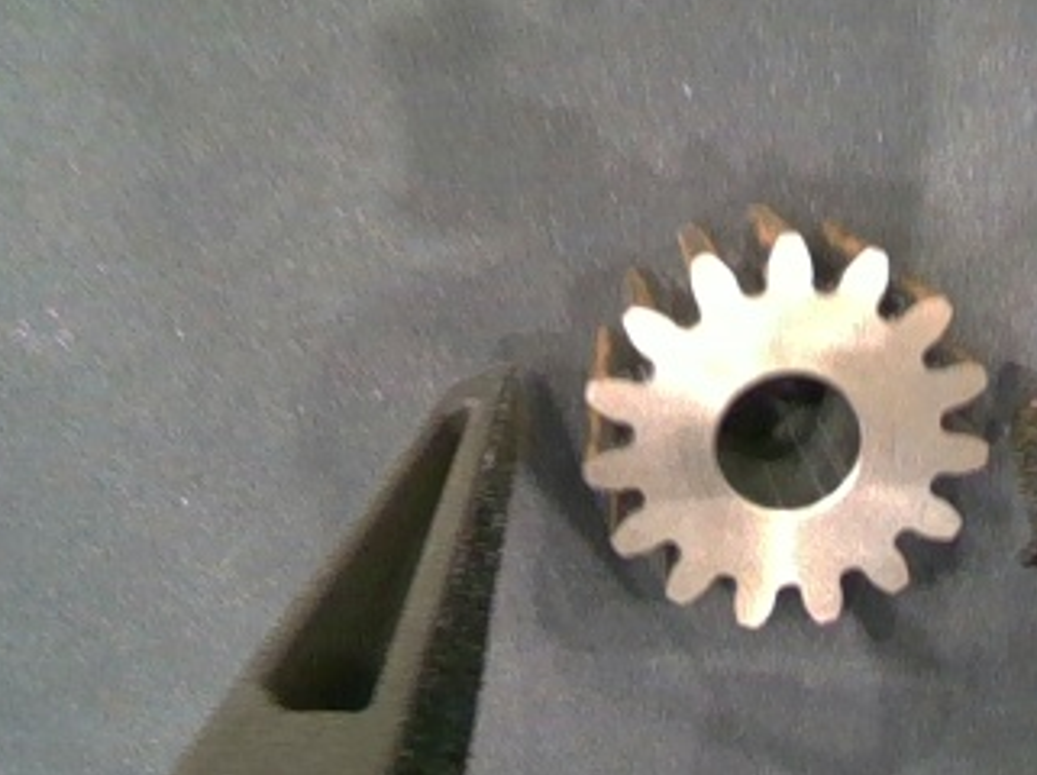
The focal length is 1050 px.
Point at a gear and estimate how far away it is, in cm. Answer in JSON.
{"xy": [776, 444], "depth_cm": 12.3}
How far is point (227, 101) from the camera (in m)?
0.117
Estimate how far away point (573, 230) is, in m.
0.124
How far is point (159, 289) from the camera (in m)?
0.123
